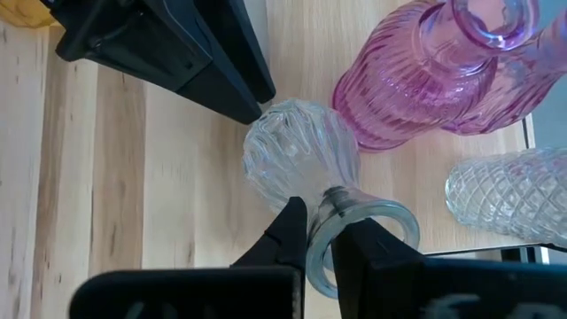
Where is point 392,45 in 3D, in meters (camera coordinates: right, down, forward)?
(0.047, -0.052, 0.130)

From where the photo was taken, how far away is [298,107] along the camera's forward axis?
0.142 m

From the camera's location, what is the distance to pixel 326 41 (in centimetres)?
22.6

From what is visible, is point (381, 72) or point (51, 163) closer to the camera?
point (381, 72)

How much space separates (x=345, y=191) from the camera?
10.5 cm

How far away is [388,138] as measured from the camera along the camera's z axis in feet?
0.570

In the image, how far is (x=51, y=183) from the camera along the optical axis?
244 millimetres

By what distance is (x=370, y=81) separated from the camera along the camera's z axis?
0.145 m

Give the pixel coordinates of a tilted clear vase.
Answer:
(297, 159)

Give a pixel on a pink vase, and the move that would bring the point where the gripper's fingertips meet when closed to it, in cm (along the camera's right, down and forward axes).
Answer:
(416, 74), offset (4.6, -5.6, 1.7)

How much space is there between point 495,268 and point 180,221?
247 mm

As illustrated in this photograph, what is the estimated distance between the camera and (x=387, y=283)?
49 mm

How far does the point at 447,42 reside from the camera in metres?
0.111

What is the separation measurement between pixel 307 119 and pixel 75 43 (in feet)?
0.307

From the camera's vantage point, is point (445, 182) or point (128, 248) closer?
point (445, 182)

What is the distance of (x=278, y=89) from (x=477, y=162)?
5.98 inches

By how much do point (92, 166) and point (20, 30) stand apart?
14.1cm

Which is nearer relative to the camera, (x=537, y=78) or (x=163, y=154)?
(x=537, y=78)

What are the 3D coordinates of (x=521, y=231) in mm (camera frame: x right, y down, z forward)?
(129, 40, 158)
